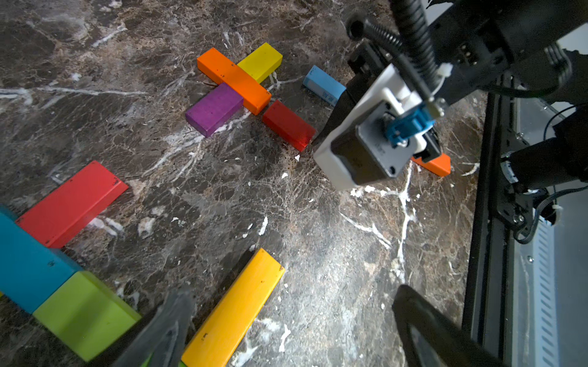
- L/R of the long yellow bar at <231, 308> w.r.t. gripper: left
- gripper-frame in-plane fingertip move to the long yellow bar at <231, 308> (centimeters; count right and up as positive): -4.5, -7.2
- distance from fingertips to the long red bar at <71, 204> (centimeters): 18.0
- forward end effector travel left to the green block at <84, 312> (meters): 0.023
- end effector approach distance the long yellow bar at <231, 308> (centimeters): 4.0
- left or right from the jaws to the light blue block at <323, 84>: right
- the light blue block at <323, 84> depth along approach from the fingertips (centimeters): 24.2
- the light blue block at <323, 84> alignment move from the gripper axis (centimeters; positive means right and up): 4.8, 6.7
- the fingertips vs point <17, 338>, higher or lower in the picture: higher
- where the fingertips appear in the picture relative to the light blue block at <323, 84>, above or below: below
